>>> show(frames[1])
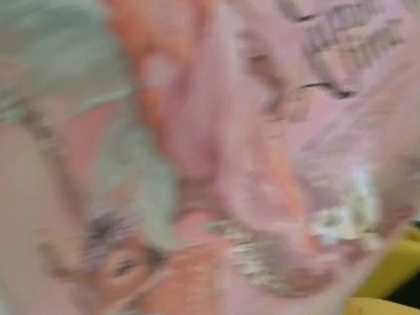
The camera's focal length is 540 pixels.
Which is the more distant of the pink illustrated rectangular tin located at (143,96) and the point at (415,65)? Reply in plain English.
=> Of the pink illustrated rectangular tin located at (143,96) and the point at (415,65), the one sitting further away is the point at (415,65).
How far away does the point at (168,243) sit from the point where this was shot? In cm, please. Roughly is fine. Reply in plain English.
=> The camera is separated from the point at (168,243) by 15 cm.
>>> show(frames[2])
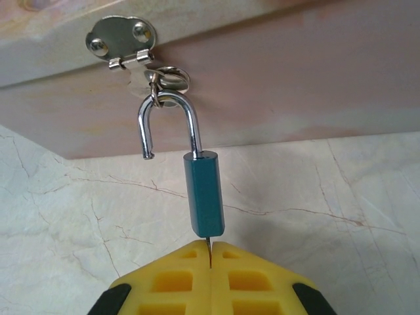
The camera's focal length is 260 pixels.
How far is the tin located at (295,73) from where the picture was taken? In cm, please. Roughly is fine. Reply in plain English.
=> The depth of the tin located at (295,73) is 8 cm.
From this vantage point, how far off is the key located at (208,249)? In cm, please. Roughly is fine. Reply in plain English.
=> The distance between the lens and the key located at (208,249) is 8 cm.
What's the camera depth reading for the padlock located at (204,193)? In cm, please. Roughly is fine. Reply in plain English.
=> The camera sees the padlock located at (204,193) at a depth of 8 cm.
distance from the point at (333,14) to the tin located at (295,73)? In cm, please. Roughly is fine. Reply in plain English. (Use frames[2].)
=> In the real scene, the point at (333,14) and the tin located at (295,73) are separated by 2 cm, point to point.
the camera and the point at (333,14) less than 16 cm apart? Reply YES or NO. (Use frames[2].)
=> YES
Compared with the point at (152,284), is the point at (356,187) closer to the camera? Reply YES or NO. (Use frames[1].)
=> NO
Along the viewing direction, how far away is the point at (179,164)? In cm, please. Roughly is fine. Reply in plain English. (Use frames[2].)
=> The depth of the point at (179,164) is 14 cm.
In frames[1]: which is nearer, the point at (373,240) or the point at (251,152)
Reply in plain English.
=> The point at (373,240) and the point at (251,152) differ in depth, and the closer of them is the point at (251,152).
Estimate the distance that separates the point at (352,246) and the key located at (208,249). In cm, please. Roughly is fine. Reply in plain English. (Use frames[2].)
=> The actual distance between the point at (352,246) and the key located at (208,249) is close to 5 cm.
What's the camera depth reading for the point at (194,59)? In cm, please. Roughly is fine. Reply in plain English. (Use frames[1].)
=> The point at (194,59) is at a depth of 15 cm.
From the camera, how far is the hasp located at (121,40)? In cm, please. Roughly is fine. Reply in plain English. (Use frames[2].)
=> The hasp located at (121,40) lies at roughly 7 cm from the camera.
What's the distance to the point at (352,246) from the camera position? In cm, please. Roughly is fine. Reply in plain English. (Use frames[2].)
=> Looking through the camera, the point at (352,246) is about 10 cm away.
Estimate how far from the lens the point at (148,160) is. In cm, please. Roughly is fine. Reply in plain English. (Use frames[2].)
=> The z-distance from the camera to the point at (148,160) is 15 cm.
